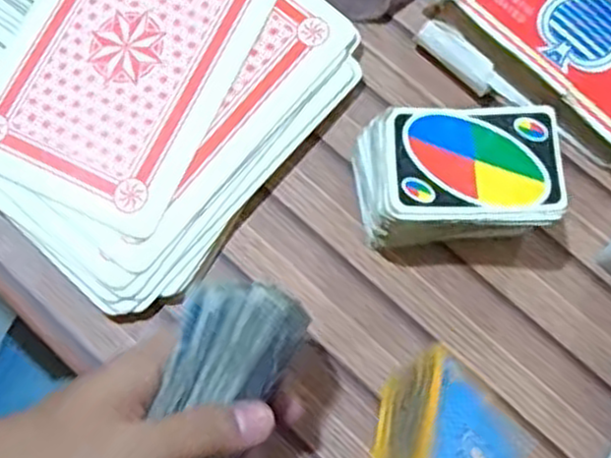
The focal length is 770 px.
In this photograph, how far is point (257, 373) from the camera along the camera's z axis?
310 millimetres

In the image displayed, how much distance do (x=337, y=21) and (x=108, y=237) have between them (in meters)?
0.175

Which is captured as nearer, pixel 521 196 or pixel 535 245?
pixel 521 196

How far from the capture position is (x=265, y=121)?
412mm

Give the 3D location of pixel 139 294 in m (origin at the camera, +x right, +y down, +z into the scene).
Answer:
(-0.085, 0.033, 0.384)

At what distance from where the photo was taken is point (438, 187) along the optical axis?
38.2 cm

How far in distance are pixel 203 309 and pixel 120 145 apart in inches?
5.54

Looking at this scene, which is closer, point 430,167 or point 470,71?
point 430,167

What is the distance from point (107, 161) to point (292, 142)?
99mm

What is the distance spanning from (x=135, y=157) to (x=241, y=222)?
0.066m

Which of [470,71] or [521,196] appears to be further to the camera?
[470,71]

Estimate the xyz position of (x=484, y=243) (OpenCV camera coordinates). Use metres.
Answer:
(0.095, 0.007, 0.420)

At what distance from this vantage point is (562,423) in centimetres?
40.3

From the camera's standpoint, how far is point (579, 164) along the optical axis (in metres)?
0.437

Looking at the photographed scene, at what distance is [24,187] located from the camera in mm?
397

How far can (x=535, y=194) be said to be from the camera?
383 mm

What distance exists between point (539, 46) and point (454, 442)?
233mm

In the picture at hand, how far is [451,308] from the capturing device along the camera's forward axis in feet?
1.354

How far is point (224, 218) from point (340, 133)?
85 mm

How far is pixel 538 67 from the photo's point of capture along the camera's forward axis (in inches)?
16.52

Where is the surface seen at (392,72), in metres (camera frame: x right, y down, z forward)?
(0.049, -0.091, 0.448)
